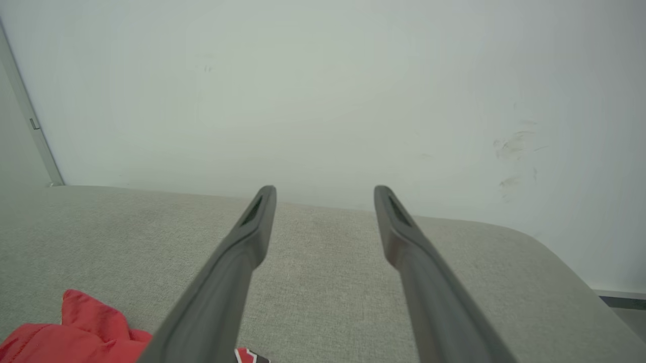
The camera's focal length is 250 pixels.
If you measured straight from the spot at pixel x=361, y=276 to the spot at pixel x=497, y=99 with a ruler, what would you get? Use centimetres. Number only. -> 50.2
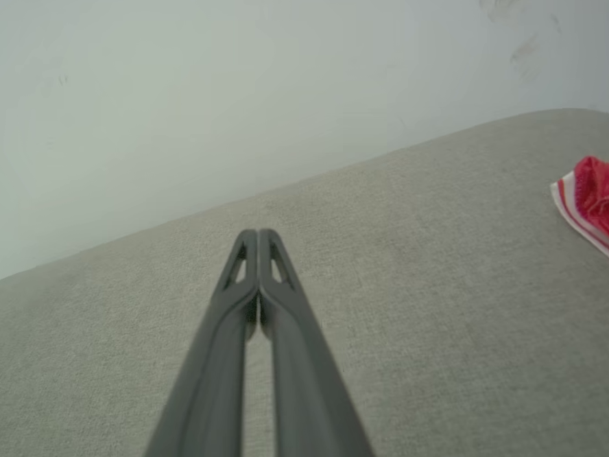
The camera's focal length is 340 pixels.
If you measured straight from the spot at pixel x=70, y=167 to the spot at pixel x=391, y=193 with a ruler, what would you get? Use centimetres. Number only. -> 63.8
